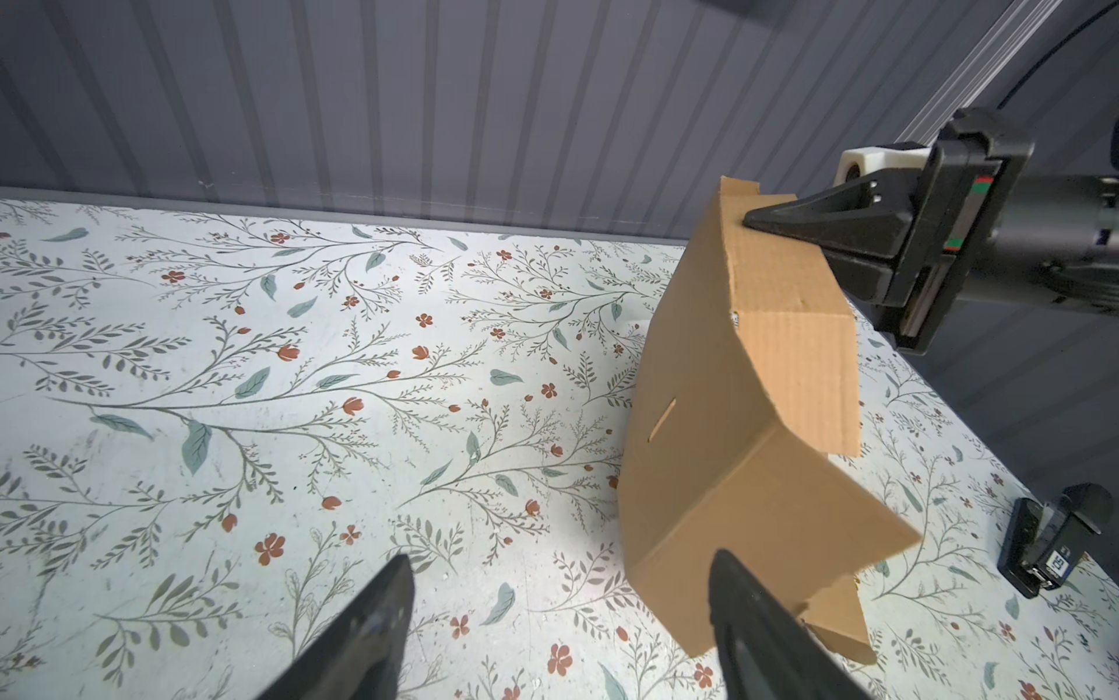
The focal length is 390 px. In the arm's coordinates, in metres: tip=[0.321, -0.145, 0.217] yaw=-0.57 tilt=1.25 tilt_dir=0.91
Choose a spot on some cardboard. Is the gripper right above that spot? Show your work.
Cardboard: pixel (748, 395)
Where the gripper would land: (469, 680)
Error right in the picture: about 0.075 m
Error up in the picture: about 0.065 m
Picture right, in the arm's axes = (cos(yaw), sin(yaw)) = (cos(-0.57), sin(-0.57)) = (0.842, -0.540)
Picture up, in the arm's axes = (-sin(yaw), cos(yaw)) = (0.540, 0.842)
Move = error right * picture right + error up * picture up = 0.075 * (0.842, -0.540) + 0.065 * (0.540, 0.842) = (0.098, 0.014) m
Target = tip + move = (0.321, -0.145) + (0.098, 0.014) = (0.419, -0.131) m
Distance to move = sqrt(0.098^2 + 0.014^2) = 0.099 m
Lined up (within 0.02 m)? 0.099 >= 0.02, so no
